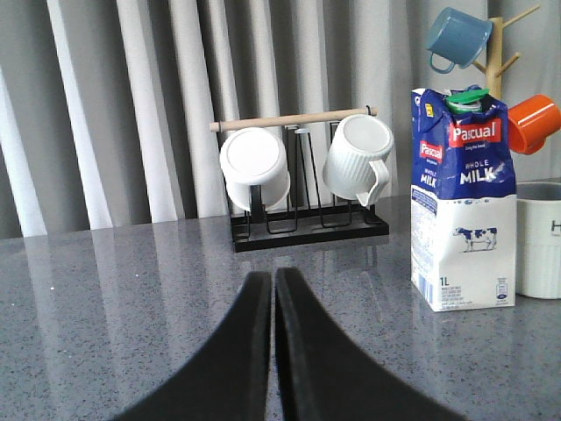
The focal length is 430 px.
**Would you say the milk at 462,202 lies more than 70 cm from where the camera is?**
nope

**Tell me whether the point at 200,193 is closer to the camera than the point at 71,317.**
nope

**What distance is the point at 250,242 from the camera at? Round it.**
59 cm

